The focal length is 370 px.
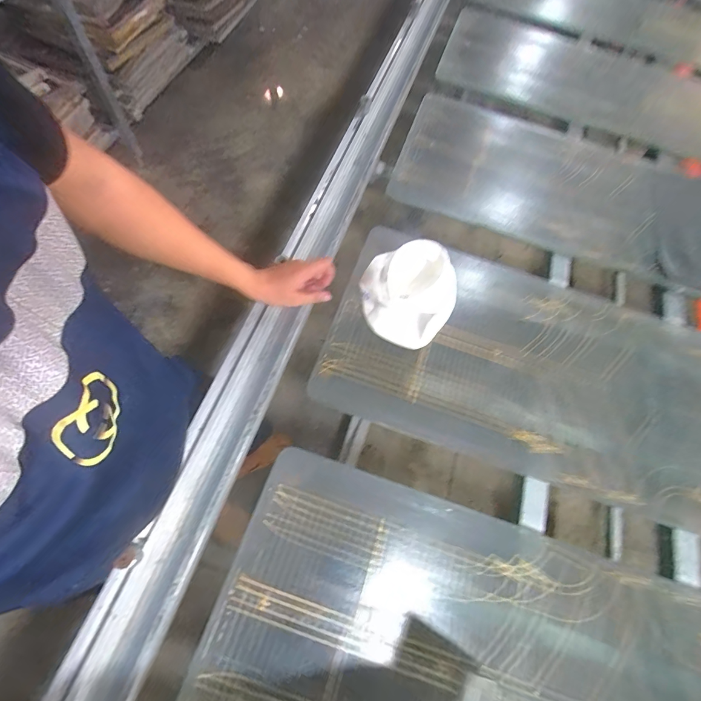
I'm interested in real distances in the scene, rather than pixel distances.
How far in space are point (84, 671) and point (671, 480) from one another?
839 millimetres

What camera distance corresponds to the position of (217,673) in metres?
0.455

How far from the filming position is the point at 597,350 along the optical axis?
0.680m

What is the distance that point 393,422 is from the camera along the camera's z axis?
2.002 ft

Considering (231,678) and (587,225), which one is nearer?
(231,678)

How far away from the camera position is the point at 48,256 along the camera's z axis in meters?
0.240

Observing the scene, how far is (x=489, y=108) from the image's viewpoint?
0.980 meters

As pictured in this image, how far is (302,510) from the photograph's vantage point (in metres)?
0.539

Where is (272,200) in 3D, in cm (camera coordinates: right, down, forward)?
(-36.9, -71.5, 179.4)

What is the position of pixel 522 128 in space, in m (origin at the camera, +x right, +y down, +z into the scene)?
(0.432, -0.556, 0.932)

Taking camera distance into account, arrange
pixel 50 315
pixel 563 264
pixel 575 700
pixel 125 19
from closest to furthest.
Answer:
pixel 50 315
pixel 575 700
pixel 563 264
pixel 125 19

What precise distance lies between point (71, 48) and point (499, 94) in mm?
1404

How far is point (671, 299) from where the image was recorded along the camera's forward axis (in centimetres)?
80.8

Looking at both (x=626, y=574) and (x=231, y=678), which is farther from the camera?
(x=626, y=574)

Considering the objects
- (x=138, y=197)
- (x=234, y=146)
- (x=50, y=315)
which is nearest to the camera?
(x=50, y=315)

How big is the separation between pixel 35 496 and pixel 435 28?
1550 mm

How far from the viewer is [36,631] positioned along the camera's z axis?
1.104 meters

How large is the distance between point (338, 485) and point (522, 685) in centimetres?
33.7

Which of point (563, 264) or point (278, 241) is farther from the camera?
point (278, 241)

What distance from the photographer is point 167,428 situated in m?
0.381

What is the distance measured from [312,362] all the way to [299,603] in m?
0.973

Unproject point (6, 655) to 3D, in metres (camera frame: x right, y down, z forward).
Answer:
(-0.940, 0.836, 1.040)

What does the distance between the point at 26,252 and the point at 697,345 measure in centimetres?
96.3
